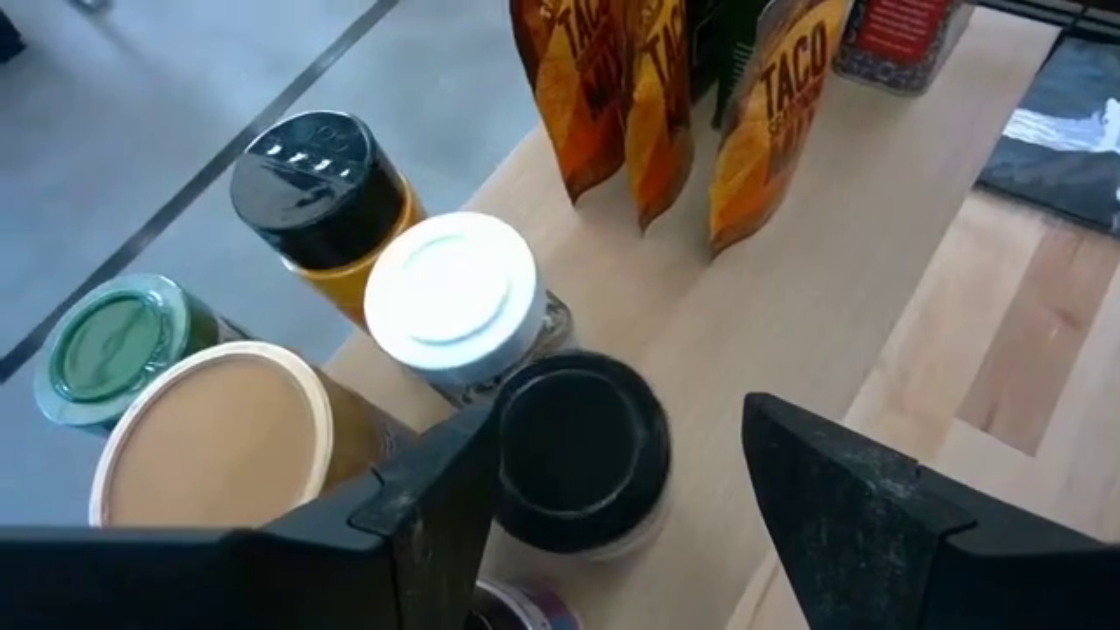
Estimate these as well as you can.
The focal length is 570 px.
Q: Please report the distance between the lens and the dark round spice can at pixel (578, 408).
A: 12.8 centimeters.
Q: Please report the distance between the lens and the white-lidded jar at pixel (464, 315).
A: 13.5 centimeters.
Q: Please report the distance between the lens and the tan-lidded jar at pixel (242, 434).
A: 12.8 centimeters.
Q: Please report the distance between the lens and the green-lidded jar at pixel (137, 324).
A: 15.1 centimeters.
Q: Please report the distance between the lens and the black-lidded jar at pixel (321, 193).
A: 15.7 centimeters.
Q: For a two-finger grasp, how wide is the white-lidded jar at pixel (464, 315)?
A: 4.2 centimeters.
